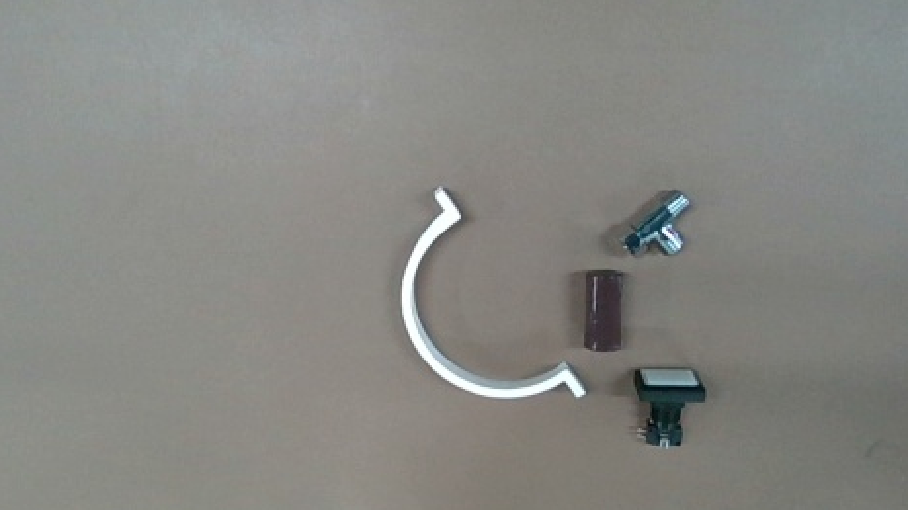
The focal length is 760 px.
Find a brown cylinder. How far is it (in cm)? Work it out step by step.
Pixel: (602, 296)
Edge pixels: (602, 351), (605, 271)
Size in the image = √((605 − 602)² + (351 − 271)²) = 80 px
Real size ≈ 6.3 cm
Distance from the camera = focal length × real size ÷ size in the image = 760 × 6.3 ÷ 80 = 59.9 cm
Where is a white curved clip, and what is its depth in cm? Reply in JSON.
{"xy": [477, 383], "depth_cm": 61.3}
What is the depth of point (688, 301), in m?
0.603
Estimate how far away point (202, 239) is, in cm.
63.1
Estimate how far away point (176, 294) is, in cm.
64.3
